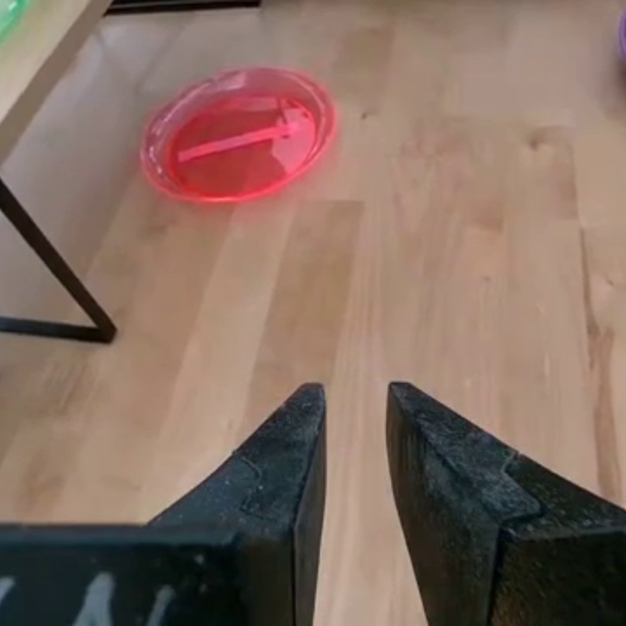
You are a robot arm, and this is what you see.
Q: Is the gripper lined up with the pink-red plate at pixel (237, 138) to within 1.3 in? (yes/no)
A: No
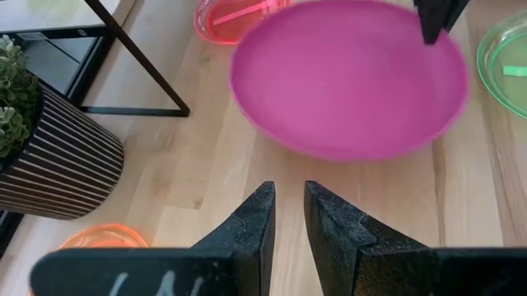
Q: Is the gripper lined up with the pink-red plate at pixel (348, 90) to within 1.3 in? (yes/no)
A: No
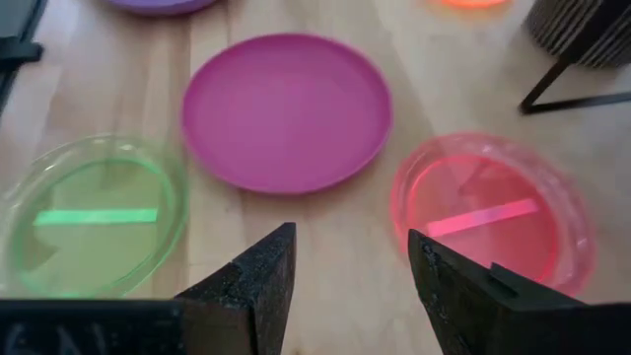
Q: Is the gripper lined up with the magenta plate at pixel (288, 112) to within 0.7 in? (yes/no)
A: No
